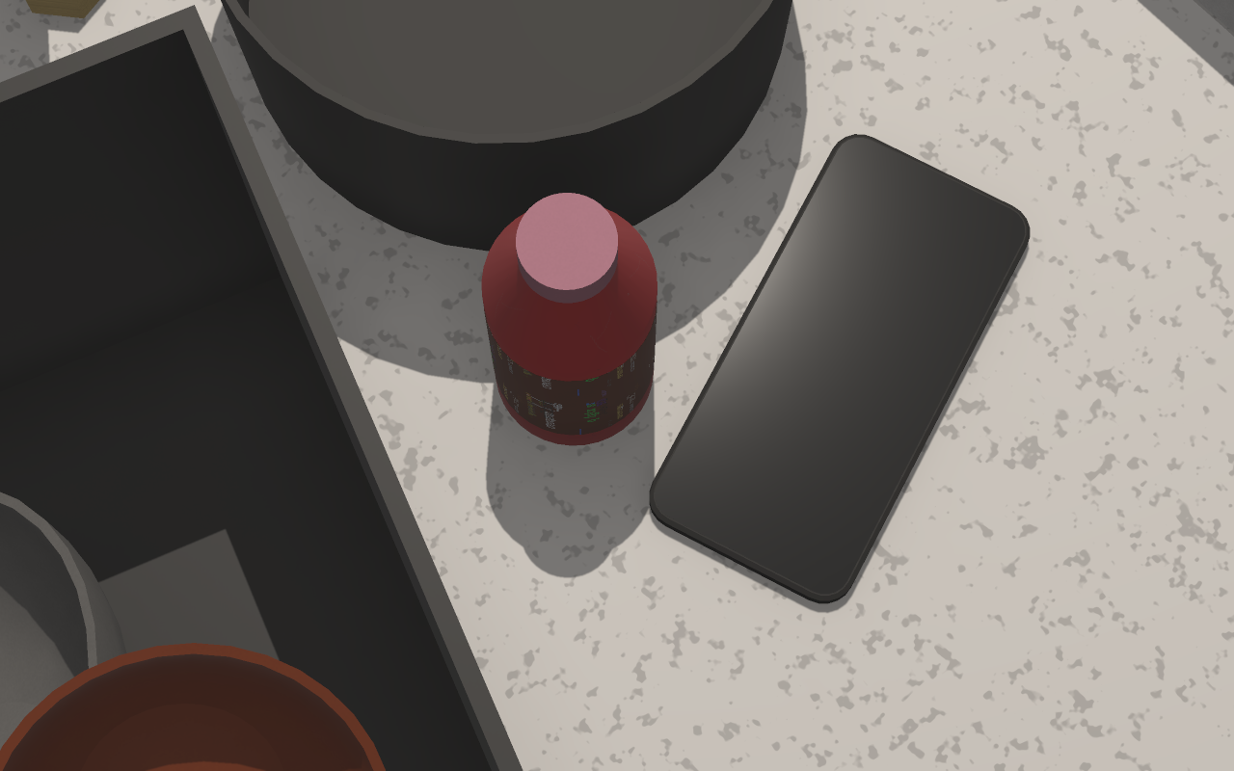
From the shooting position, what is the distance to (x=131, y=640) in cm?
90.2

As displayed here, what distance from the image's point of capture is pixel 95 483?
36.05 inches

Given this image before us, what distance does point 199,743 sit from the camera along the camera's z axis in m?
0.749

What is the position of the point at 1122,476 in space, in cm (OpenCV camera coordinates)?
(17.1, 3.1, 91.9)

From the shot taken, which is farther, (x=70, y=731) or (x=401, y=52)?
(x=401, y=52)

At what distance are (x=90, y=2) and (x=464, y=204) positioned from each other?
0.556 ft

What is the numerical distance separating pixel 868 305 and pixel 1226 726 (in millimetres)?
183

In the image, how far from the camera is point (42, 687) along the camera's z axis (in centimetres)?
84.6

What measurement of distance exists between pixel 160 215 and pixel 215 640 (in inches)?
5.93

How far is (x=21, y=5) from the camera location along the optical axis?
965 millimetres

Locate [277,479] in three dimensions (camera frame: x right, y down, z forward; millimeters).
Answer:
(-114, 32, 916)

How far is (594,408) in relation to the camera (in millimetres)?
878

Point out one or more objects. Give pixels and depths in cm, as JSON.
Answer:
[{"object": "phone", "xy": [839, 368], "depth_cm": 92.1}]

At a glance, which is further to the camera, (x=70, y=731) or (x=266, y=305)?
(x=266, y=305)

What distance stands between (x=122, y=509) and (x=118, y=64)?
227mm

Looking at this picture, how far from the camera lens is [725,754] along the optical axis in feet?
2.934

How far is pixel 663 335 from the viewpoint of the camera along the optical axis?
93.2 centimetres
